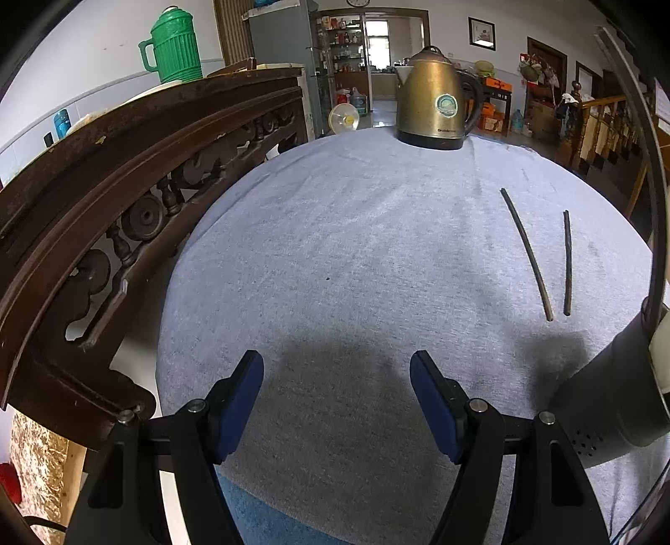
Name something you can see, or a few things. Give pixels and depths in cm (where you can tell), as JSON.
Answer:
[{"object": "brass electric kettle", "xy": [433, 107], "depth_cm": 37.7}, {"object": "green thermos", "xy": [173, 43]}, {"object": "dark metal utensil holder", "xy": [616, 394]}]

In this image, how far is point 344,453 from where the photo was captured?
12.7cm

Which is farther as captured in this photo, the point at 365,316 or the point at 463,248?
the point at 463,248

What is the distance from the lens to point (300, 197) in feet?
1.076

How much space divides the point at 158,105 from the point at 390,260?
1.087ft

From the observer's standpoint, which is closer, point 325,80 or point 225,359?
point 225,359

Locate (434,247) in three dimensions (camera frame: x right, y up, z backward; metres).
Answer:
(0.099, 0.039, -0.237)

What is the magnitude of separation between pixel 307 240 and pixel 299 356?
0.131 metres

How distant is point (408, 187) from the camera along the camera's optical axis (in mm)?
321

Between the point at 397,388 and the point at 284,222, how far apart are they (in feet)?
0.715

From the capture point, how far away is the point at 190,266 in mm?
255

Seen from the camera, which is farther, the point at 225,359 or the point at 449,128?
the point at 449,128

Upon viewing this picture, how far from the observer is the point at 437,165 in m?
0.374

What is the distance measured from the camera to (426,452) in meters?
0.121

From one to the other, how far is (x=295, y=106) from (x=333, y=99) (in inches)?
115.16

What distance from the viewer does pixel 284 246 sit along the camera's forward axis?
25.9 centimetres

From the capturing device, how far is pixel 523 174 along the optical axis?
1.178 feet

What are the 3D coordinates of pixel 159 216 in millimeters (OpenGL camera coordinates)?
(-224, 91, -265)
